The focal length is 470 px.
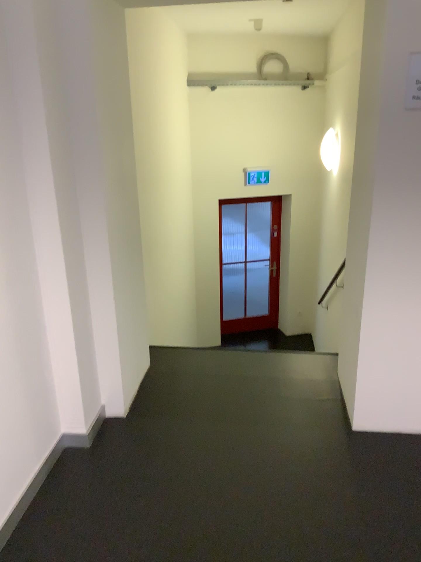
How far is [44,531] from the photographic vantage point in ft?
6.09

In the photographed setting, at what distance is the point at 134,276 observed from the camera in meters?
2.66

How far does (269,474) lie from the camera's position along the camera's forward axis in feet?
7.06

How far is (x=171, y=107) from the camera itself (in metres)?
4.05

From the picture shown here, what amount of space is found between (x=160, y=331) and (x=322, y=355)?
1.54 metres

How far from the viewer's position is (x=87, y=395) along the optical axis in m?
2.40

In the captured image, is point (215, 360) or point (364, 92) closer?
point (364, 92)

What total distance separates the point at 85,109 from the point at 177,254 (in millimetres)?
2148

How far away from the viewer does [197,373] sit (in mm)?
3033

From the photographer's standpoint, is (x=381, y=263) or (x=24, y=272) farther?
(x=381, y=263)

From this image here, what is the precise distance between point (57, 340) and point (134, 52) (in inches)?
100

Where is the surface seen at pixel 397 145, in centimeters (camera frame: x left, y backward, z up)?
(-79, -197, 55)

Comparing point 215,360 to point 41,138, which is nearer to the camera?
point 41,138

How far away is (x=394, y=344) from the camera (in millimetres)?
2258

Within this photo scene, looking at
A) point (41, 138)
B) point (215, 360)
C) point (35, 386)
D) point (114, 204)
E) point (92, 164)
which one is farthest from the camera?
point (215, 360)

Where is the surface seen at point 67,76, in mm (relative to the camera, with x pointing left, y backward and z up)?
(619, -2039, 865)

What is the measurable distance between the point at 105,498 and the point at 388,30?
2.28 metres

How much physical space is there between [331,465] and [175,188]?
8.96ft

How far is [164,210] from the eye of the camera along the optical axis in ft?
13.5

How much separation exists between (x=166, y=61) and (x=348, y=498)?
349 cm

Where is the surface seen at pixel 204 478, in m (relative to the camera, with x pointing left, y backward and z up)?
(0.03, -2.13, -0.93)

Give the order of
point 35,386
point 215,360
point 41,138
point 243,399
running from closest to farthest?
point 41,138 → point 35,386 → point 243,399 → point 215,360

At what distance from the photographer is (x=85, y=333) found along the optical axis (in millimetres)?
2359
